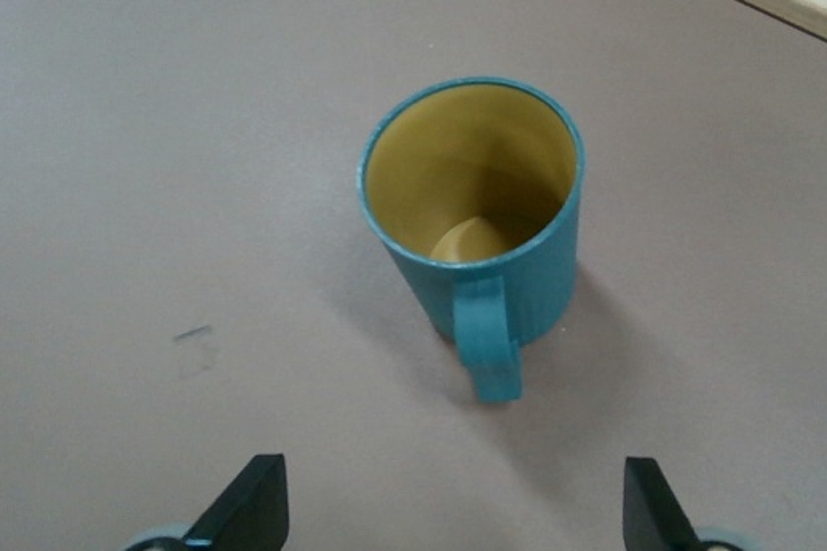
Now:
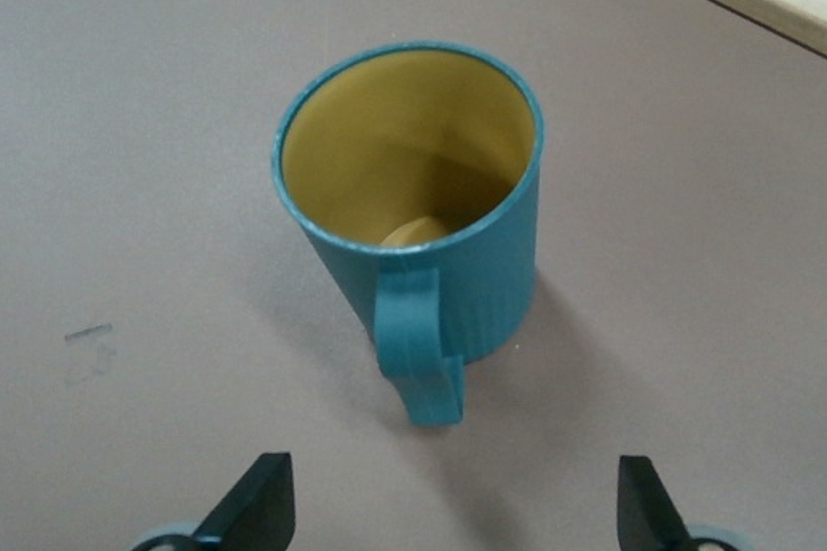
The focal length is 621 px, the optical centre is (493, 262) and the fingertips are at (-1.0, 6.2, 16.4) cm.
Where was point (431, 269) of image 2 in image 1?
[497, 276]
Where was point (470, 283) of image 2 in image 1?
[527, 284]
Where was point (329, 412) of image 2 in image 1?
[405, 394]
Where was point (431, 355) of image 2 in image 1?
[502, 349]
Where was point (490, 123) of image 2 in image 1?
[534, 143]
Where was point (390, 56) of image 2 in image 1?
[447, 92]
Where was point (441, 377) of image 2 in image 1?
[508, 365]
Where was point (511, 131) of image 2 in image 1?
[554, 151]
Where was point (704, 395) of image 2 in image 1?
[729, 365]
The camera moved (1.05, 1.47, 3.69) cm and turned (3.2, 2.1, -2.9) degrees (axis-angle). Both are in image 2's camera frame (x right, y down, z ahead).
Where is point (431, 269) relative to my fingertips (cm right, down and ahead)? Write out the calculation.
Same point in image 1: (497, 276)
Lens distortion: small
With the camera's turn undone = (497, 276) rotated by (-3.2, -2.1, 2.9) degrees = (473, 310)
Disparity in x = 473 − 431 = 42 px
Pixels from centre = 473 − 493 = -20 px
Depth = (focal length × move right − pixels from centre × move ahead) ÷ disparity = (621 × 1.05 − (-20) × 3.69) ÷ 42 = (652.05 − (-73.8)) ÷ 42 = 725.85 ÷ 42 = 17.3 cm
Right of the camera = (x − centre x) × depth ÷ focal length = (431 − 493) × 17.3 ÷ 621 = -1.7 cm
Down from the camera = (y − centre y) × depth ÷ focal length = (269 − 262) × 17.3 ÷ 621 = 0.2 cm
Offset = (right, down, depth) − fingertips = (-1.7, 0.2, 17.3) − (-1.0, 6.2, 16.4) = (-0.7, -6.0, 0.9) cm
Between the fingers? no
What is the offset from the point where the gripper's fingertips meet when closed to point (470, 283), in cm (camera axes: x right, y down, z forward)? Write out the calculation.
Same point in image 1: (527, 284)
Lens distortion: small
With the camera's turn undone = (527, 284) rotated by (-3.2, -2.1, 2.9) degrees = (502, 320)
Disparity in y = 320 − 283 = 37 px
Pixels from centre = 320 − 262 = 58 px
Depth = (focal length × move down − pixels from centre × move ahead) ÷ disparity = (621 × 1.47 − 58 × 3.69) ÷ 37 = (912.87 − 214.02) ÷ 37 = 698.85 ÷ 37 = 18.9 cm
Right of the camera = (x − centre x) × depth ÷ focal length = (470 − 493) × 18.9 ÷ 621 = -0.7 cm
Down from the camera = (y − centre y) × depth ÷ focal length = (283 − 262) × 18.9 ÷ 621 = 0.6 cm
Offset = (right, down, depth) − fingertips = (-0.7, 0.6, 18.9) − (-1.0, 6.2, 16.4) = (0.3, -5.6, 2.5) cm
Between the fingers? no
